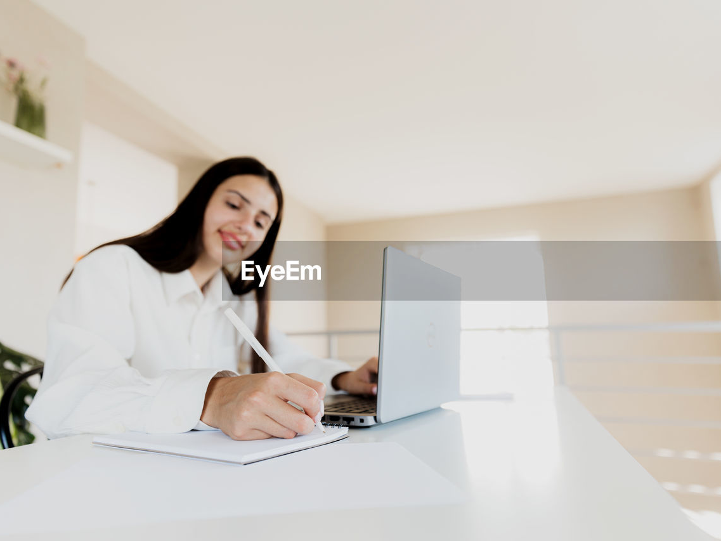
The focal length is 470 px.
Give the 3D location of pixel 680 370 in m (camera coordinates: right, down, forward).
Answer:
(3.02, 0.95, 4.57)

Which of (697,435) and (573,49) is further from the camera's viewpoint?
(697,435)

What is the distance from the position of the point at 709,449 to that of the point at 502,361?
3.07 meters

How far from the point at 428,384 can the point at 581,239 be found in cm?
473

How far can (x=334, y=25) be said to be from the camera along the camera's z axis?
86.9 inches

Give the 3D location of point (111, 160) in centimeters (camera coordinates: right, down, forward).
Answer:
(-160, -70, 296)

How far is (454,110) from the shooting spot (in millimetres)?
3032

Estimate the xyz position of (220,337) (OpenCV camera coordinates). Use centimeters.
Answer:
(-36, 18, 122)

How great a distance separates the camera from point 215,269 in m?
1.26

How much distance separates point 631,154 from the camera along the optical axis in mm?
3799

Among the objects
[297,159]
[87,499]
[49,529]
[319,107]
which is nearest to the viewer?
[49,529]

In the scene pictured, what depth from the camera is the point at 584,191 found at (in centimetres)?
470

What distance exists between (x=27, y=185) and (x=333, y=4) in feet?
4.89

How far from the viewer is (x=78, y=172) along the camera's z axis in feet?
6.96

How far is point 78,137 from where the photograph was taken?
2.12 metres

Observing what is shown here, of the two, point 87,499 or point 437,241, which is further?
point 437,241

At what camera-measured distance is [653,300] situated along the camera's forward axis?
472 cm

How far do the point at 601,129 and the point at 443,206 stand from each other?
77.1 inches

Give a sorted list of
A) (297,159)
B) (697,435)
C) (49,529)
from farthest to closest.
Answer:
(697,435) → (297,159) → (49,529)

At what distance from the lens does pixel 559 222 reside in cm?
499

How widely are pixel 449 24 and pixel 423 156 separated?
60.8 inches

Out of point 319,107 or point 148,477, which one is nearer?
point 148,477

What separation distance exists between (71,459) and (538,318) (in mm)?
5164
